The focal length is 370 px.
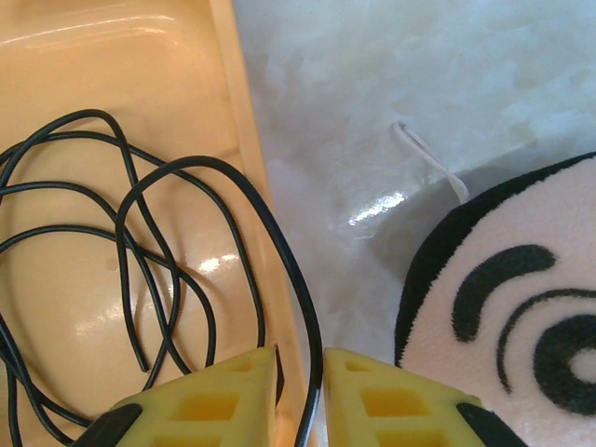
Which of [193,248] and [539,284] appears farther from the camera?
[193,248]

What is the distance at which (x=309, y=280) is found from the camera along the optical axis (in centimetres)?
16.8

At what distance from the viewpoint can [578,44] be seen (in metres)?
0.157

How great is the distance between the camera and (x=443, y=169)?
151 mm

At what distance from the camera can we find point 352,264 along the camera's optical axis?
0.167 meters

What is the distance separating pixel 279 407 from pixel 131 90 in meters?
0.155

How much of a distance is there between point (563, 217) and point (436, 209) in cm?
7.0

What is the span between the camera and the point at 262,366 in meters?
0.078

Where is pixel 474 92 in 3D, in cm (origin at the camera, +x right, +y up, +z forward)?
(7.7, 5.9, 15.9)

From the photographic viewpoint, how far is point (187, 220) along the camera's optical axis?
162 mm

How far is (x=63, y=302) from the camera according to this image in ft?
0.549

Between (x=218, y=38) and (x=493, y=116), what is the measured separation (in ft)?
0.409

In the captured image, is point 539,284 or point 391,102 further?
point 391,102

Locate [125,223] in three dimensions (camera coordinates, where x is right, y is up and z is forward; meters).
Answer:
(-0.077, 0.002, 0.163)

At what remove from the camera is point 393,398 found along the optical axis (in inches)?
2.82

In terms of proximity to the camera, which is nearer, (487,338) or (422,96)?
(487,338)

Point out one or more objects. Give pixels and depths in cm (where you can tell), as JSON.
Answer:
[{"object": "black cable", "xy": [147, 218]}, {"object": "yellow bin", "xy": [85, 56], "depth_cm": 15.7}, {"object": "plush toy", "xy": [521, 298], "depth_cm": 8.9}]

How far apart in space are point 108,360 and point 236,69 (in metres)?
0.146
